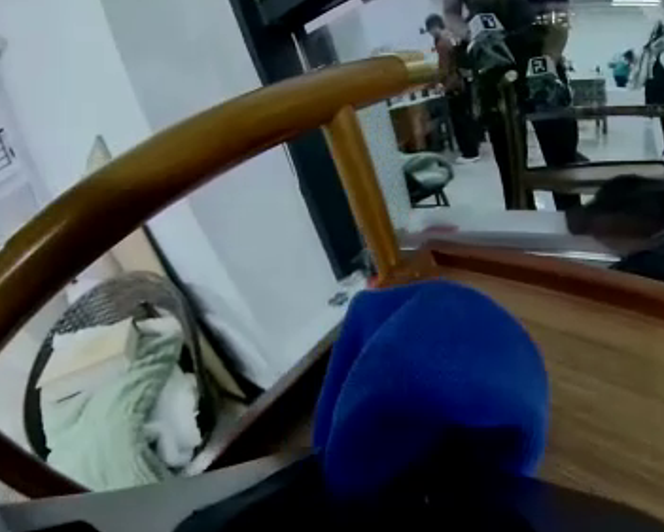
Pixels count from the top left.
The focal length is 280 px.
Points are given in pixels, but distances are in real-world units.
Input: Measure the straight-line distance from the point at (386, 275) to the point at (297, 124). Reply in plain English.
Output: The estimated distance from the point at (297, 124) to the point at (386, 275) is 4.3 inches.
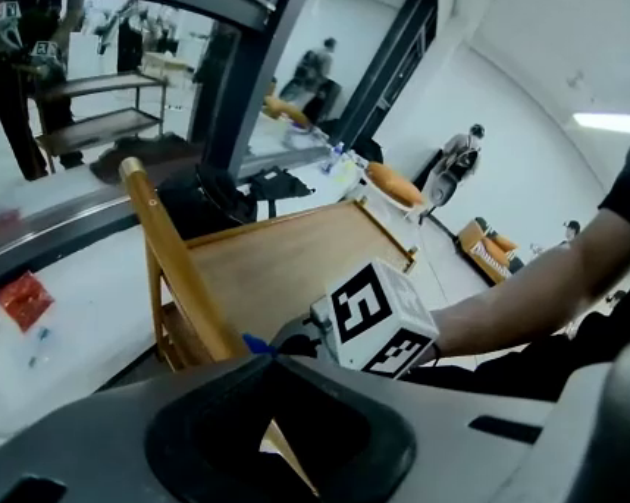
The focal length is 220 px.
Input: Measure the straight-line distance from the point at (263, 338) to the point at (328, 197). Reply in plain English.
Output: The estimated distance from the point at (328, 197) to the point at (263, 338) is 47.9 inches.
